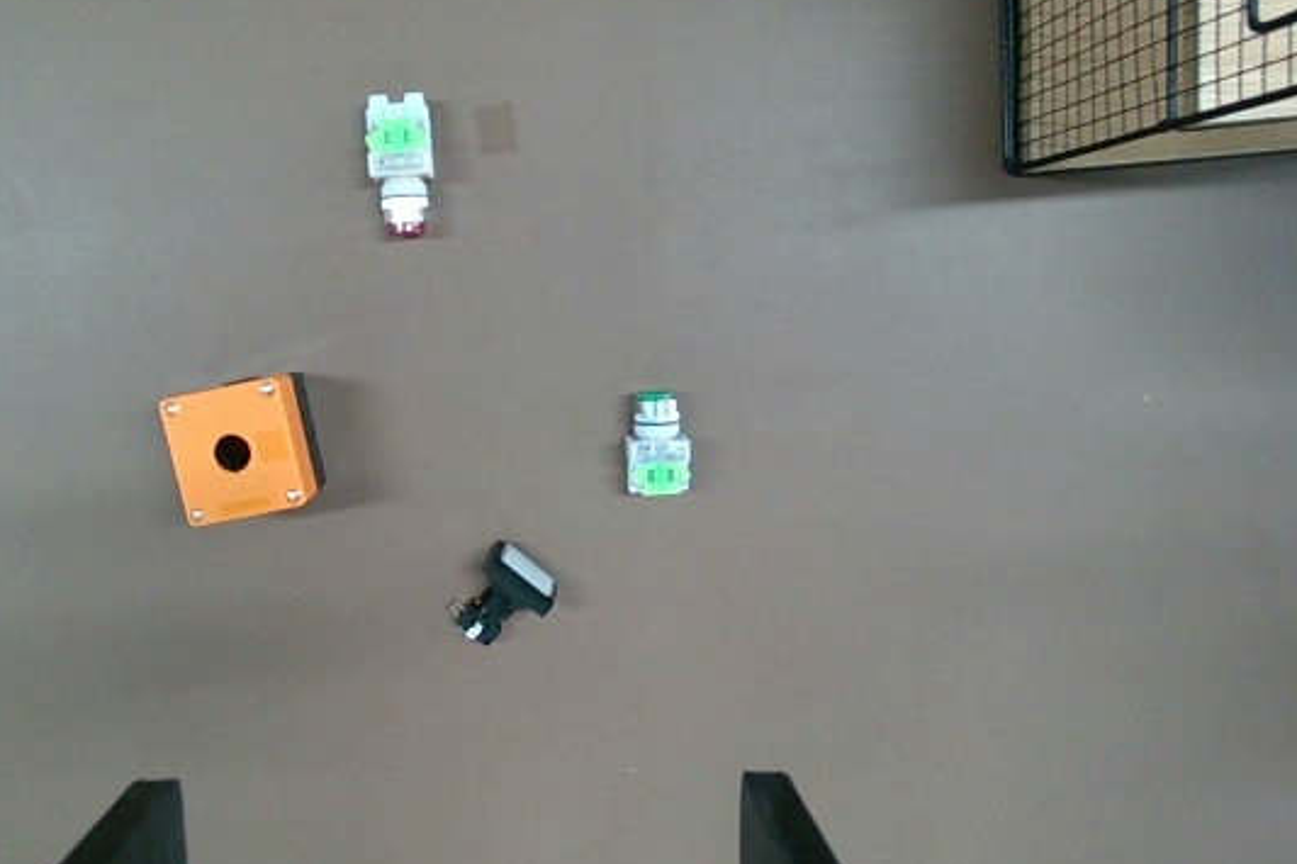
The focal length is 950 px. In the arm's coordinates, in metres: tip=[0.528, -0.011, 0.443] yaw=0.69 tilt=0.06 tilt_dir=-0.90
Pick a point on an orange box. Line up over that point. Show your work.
Orange box: at (242, 436)
Where the gripper would land: (513, 432)
Error right in the image ≈ -0.158 m
Error up in the image ≈ 0.008 m
Image right, in the arm's axes = (cos(yaw), sin(yaw)) = (cos(0.69), sin(0.69)) = (0.771, 0.637)
Image up, in the arm's axes = (-sin(yaw), cos(yaw)) = (-0.637, 0.771)
Move = error right × image right + error up × image up = -0.158 × (0.771, 0.637) + 0.008 × (-0.637, 0.771) = (-0.127, -0.094) m
New position = tip + move = (0.528, -0.011) + (-0.127, -0.094) = (0.401, -0.105) m
Distance to move = √((-0.127)² + (-0.094)²) = 0.158 m
Lined up to begin with (within 0.02 m)? 0.158 ≥ 0.02, so no
